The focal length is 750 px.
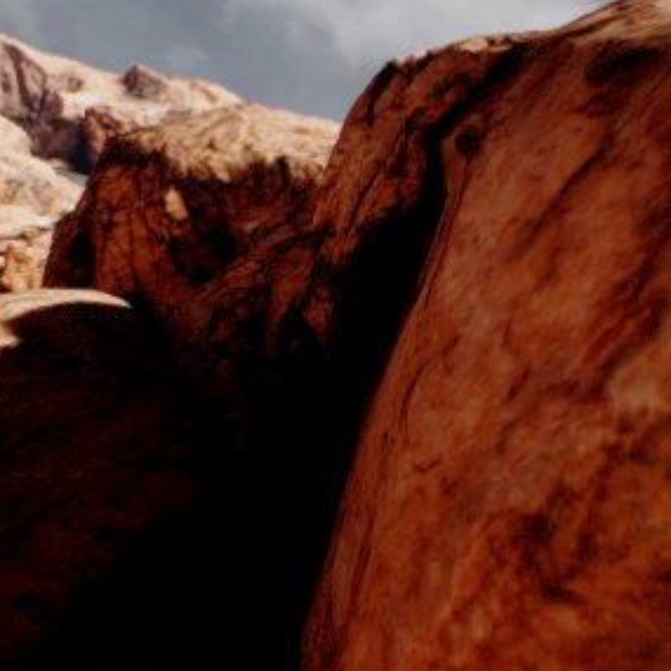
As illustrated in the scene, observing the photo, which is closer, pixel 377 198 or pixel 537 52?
pixel 537 52

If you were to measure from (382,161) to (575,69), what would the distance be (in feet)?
17.1

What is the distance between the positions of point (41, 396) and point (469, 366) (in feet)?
31.9

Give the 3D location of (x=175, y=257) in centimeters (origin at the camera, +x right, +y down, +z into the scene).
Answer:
(-428, -210, 2118)

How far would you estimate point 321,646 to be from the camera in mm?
8401

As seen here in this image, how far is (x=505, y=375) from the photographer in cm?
592

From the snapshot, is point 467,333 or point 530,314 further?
point 467,333

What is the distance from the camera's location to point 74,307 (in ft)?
58.1

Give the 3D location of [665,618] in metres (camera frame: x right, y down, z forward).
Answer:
(1.80, 1.53, 3.90)

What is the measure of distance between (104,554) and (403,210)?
22.5 ft

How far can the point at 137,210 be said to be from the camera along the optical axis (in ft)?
72.0

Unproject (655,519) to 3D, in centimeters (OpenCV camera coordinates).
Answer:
(177, 101, 397)

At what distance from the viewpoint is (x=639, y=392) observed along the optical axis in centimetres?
422

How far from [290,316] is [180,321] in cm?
448

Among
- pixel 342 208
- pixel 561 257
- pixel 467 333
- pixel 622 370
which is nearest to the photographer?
pixel 622 370

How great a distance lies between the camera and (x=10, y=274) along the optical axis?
61.0 m

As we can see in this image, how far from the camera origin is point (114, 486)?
39.6ft

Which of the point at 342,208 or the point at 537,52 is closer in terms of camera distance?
the point at 537,52

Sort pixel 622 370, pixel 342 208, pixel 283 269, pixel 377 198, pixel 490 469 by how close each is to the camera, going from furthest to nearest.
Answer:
pixel 283 269
pixel 342 208
pixel 377 198
pixel 490 469
pixel 622 370

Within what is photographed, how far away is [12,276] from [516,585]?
202ft

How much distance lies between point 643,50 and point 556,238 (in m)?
1.91

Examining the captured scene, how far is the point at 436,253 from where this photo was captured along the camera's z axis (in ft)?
32.2

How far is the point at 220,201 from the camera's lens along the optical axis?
69.1ft
